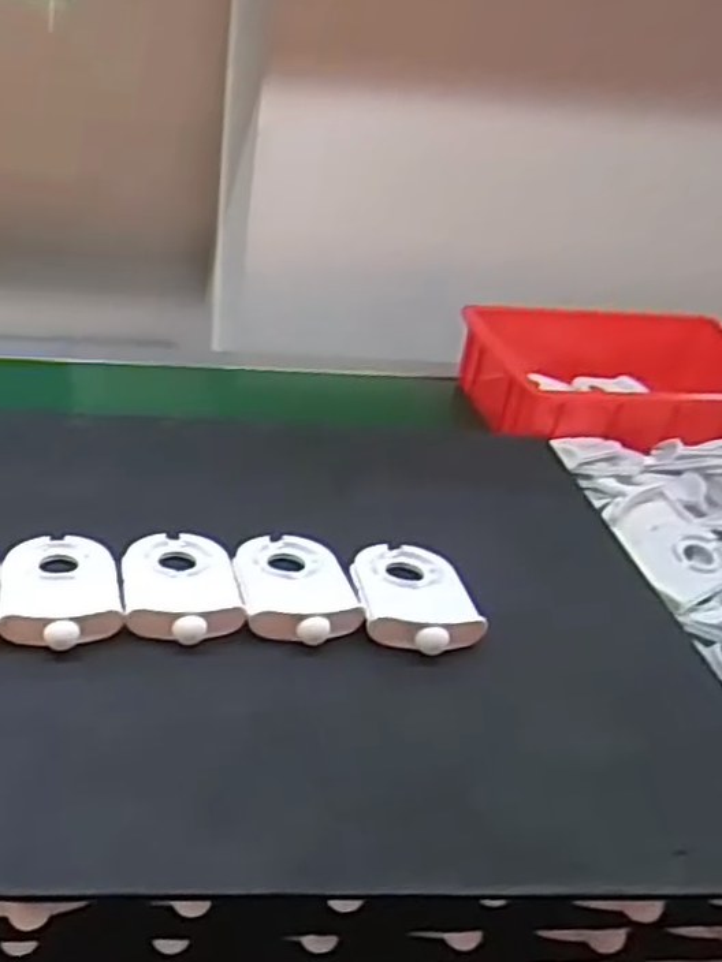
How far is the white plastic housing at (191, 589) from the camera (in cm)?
47.2
